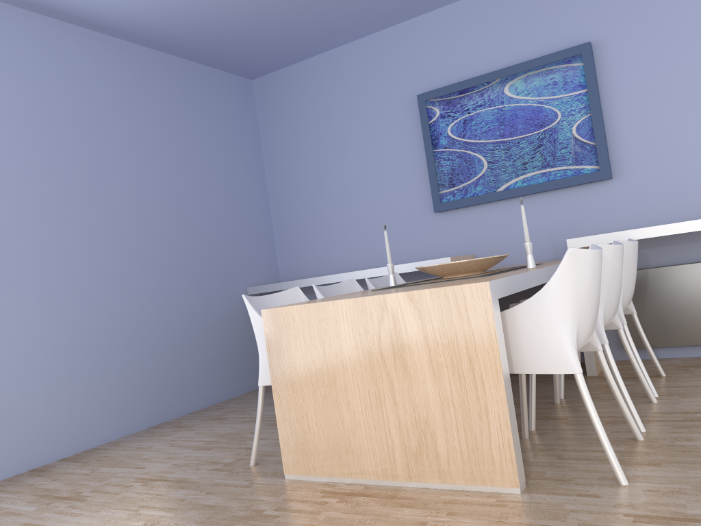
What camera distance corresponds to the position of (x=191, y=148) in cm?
473

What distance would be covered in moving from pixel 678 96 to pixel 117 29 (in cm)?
368

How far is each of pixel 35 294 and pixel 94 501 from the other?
142 cm

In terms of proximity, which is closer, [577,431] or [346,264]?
[577,431]

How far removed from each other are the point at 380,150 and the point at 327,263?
1054 millimetres

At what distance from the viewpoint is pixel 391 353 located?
2.25 m

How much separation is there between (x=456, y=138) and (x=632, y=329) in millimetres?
1781

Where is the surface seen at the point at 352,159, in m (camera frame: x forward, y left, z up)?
(5.00, -0.02, 0.85)

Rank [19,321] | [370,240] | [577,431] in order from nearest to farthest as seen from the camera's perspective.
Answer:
[577,431], [19,321], [370,240]

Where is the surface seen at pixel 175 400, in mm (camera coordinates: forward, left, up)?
(4270, 1230, -965)

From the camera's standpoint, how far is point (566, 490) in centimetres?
201

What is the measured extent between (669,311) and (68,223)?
377cm

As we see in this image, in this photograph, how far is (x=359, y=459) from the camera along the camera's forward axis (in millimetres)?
2351

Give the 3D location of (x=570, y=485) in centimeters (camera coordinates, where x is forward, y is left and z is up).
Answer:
(204, -74, -75)

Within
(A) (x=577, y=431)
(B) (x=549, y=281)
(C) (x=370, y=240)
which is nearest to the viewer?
(B) (x=549, y=281)

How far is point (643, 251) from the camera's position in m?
3.92

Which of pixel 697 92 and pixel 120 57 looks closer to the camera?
pixel 697 92

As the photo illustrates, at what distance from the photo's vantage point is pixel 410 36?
4677 mm

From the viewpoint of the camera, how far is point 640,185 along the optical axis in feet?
12.8

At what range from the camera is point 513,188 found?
14.0 ft

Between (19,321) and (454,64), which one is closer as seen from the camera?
(19,321)

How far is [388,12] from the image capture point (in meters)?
4.49

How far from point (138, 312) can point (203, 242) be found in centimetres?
83
